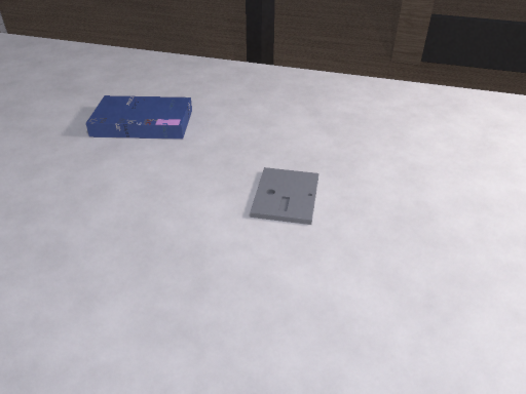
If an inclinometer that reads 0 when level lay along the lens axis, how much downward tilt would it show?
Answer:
Around 38°.
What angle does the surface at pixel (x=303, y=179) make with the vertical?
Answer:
Around 90°.
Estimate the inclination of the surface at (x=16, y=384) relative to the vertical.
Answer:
Around 90°.
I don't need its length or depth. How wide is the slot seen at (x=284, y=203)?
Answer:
Around 0.011 meters.
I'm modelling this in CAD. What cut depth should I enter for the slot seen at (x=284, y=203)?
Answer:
Around 0.004 meters.
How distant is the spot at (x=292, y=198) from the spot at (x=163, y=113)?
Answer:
Around 0.298 meters.
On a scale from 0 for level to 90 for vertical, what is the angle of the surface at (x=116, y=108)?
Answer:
Around 0°.
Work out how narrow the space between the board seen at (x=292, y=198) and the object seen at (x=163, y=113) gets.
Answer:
Around 0.166 meters.
